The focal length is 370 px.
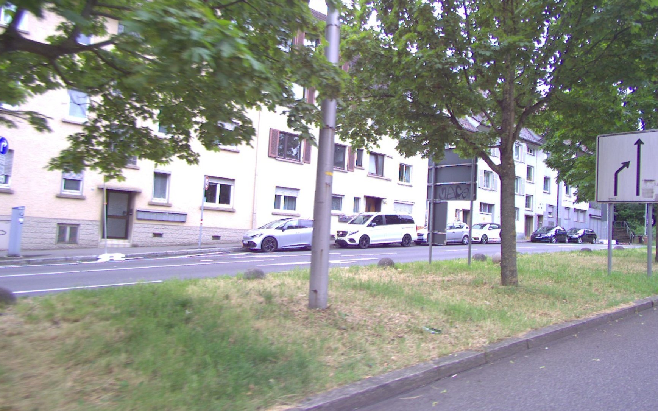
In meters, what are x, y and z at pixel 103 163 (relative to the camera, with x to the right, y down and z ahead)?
(-3.30, -0.59, 5.41)

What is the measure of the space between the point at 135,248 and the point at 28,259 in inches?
139

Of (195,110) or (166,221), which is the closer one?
(195,110)

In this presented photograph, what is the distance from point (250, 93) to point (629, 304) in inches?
266

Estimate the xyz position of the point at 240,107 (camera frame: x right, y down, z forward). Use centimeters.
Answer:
(-77, -83, 327)

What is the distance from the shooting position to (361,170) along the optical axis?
79.2 ft

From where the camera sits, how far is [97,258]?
42.4 ft

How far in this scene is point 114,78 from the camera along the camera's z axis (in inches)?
100

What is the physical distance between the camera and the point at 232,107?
3.83 meters

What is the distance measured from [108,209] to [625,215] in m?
61.4

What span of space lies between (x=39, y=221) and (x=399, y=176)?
23.8 meters

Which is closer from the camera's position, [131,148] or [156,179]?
[131,148]

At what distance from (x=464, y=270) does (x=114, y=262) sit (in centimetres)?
1032

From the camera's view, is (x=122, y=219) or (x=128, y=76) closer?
(x=128, y=76)

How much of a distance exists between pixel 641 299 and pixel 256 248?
13809 mm

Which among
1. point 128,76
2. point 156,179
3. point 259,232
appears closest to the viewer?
point 128,76

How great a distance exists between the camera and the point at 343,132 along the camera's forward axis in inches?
320

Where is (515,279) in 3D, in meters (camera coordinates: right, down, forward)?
(3.68, 1.41, 7.37)

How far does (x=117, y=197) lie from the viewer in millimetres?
16591

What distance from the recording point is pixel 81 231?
50.7 ft

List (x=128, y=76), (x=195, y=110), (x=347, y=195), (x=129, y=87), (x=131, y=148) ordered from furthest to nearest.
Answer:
(x=347, y=195) → (x=131, y=148) → (x=195, y=110) → (x=129, y=87) → (x=128, y=76)

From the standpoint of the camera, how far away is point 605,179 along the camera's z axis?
9.10m

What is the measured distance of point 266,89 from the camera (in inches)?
102
